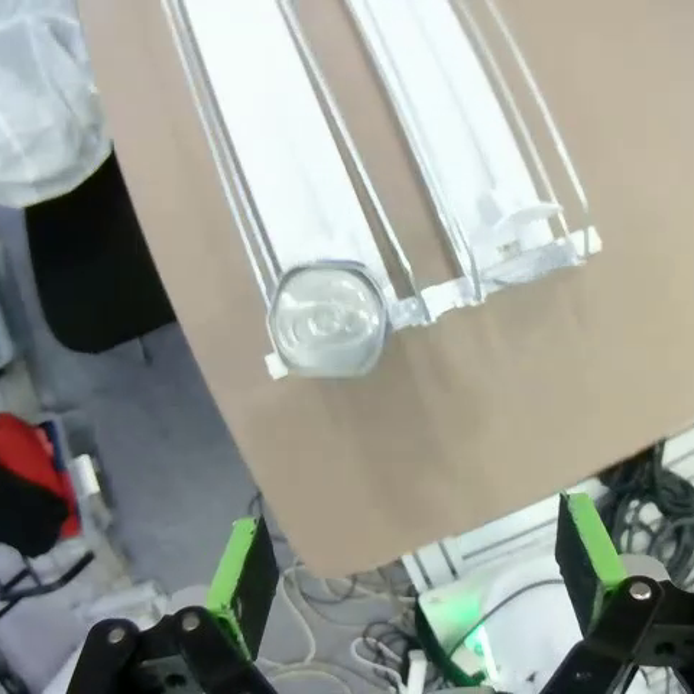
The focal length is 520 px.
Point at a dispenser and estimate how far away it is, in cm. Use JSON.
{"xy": [464, 158], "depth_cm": 33.3}
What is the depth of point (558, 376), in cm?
36.4
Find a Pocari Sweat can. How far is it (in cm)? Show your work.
Location: (328, 318)
Edge pixels: (268, 319), (388, 319)
Apparent size = 388 − 268 = 120 px
Real size ≈ 5.0 cm
Distance from the camera = focal length × real size ÷ apparent size = 520 × 5.0 ÷ 120 = 21.7 cm
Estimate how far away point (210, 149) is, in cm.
33.1
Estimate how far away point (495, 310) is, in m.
0.35
